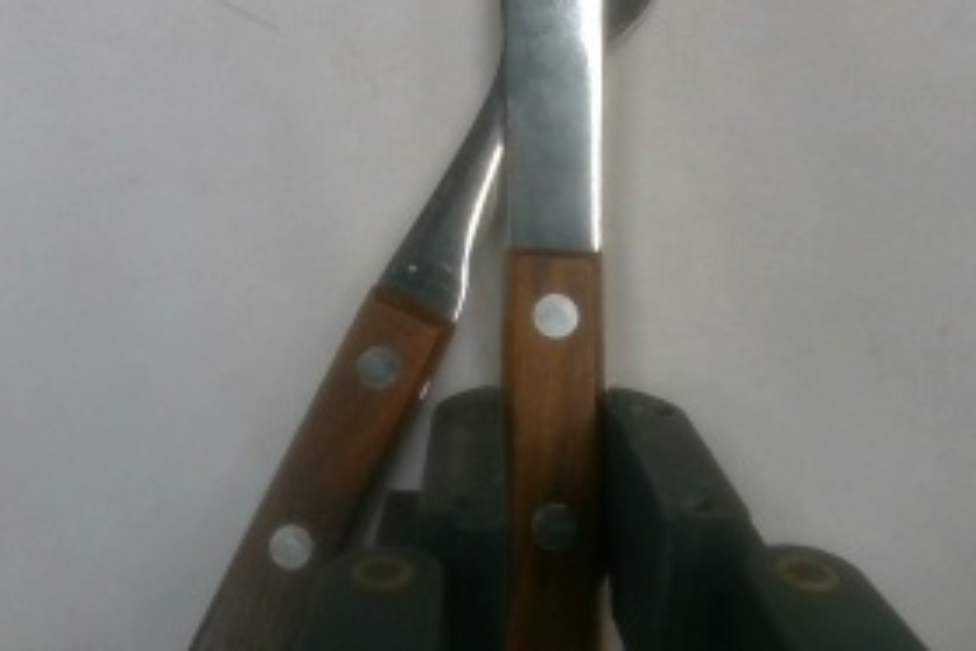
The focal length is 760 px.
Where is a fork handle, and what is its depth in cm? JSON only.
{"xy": [341, 453], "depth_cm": 9.1}
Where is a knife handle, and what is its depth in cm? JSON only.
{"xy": [550, 414], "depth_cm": 8.6}
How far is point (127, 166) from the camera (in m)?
0.117
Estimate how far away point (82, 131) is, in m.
0.117
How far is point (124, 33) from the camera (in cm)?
11.8
